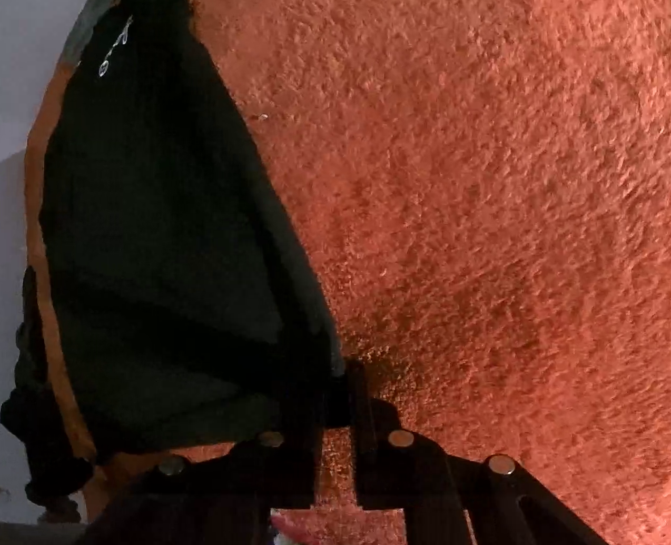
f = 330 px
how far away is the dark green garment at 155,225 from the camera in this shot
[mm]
about 138 mm
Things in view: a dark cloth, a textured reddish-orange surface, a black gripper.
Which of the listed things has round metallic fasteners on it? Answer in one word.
Gripper
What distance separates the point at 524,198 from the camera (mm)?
about 78 mm
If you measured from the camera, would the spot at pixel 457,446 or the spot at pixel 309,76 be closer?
the spot at pixel 457,446
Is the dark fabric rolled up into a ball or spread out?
It is spread out, with a few creases.
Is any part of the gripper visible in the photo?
Yes, its dark jaws can be seen along the bottom edge.
